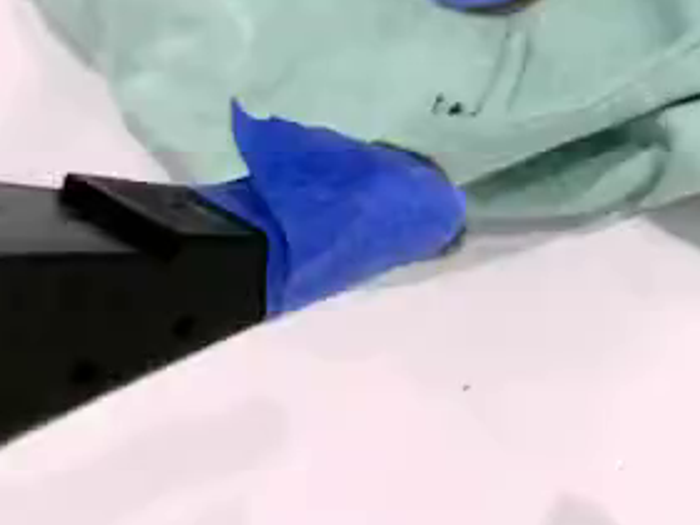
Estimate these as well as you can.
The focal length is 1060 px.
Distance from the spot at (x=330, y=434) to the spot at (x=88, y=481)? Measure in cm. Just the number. 5.8
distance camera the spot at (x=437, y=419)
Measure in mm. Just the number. 227
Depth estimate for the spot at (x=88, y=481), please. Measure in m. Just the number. 0.259
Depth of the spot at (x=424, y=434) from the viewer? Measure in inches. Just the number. 8.9
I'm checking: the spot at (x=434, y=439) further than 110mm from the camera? yep
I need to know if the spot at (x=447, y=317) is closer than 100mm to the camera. nope
